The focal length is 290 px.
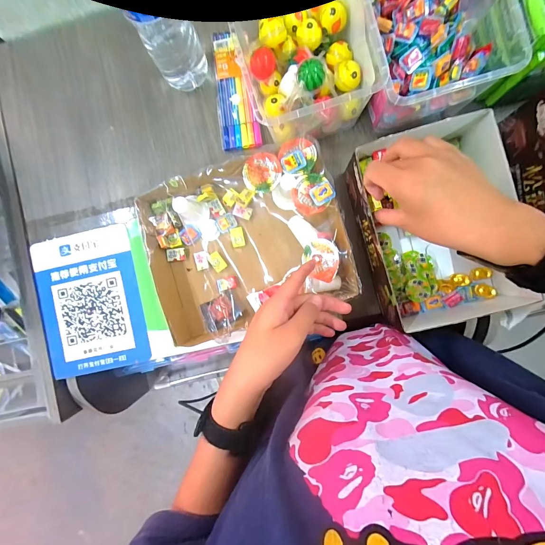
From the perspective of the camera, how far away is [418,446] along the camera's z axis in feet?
0.589

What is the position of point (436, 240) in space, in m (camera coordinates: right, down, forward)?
(0.148, -0.029, 0.265)

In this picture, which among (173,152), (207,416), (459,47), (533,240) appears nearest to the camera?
(533,240)

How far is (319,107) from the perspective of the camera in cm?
29.7

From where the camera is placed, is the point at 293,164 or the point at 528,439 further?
the point at 293,164

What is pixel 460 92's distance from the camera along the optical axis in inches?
13.16

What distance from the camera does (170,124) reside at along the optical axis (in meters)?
0.419

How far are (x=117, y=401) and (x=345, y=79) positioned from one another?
594 mm

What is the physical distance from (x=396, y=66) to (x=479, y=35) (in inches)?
4.46

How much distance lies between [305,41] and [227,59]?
0.370ft

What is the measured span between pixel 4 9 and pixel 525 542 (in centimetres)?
164.8

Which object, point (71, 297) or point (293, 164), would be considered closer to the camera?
point (293, 164)

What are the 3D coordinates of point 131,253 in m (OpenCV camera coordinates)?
(-0.201, -0.027, 0.418)

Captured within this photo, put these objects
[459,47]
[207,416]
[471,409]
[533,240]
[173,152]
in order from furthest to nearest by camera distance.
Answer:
[173,152] > [459,47] > [207,416] > [533,240] > [471,409]

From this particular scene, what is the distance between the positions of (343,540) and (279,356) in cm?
13.6

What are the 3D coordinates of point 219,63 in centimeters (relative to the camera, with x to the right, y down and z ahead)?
(-7.2, -28.5, 40.1)

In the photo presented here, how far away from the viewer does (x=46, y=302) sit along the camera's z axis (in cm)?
43.1

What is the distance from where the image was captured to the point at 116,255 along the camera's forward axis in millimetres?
420

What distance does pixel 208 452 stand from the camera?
276 millimetres

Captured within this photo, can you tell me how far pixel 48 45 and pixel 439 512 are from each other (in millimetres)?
685

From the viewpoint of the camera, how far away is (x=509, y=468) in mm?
154

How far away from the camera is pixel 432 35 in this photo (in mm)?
340

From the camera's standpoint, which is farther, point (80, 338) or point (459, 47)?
point (80, 338)
